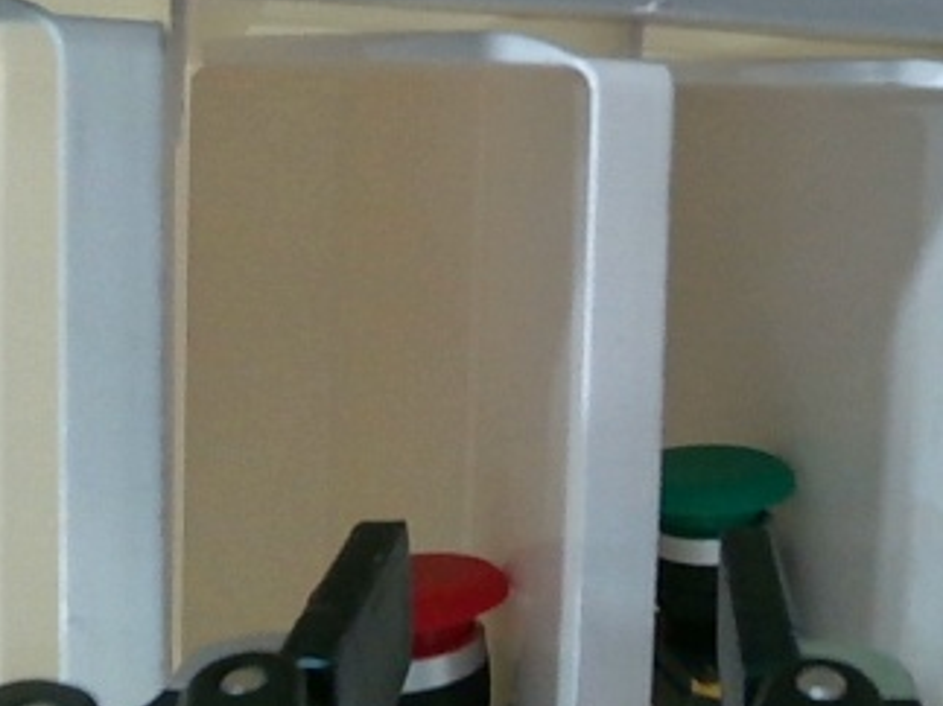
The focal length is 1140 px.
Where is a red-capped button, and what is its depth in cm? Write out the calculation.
Location: (453, 614)
Edges: (462, 555), (462, 646)
Size in the image = 646 − 555 = 91 px
Actual size ≈ 1.5 cm
Depth = focal length × actual size ÷ size in the image = 1140 × 1.5 ÷ 91 = 18.8 cm
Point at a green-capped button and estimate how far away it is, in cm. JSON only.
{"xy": [722, 494], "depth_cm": 23.9}
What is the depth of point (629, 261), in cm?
15.7
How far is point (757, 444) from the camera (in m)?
0.255
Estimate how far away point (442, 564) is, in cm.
19.7
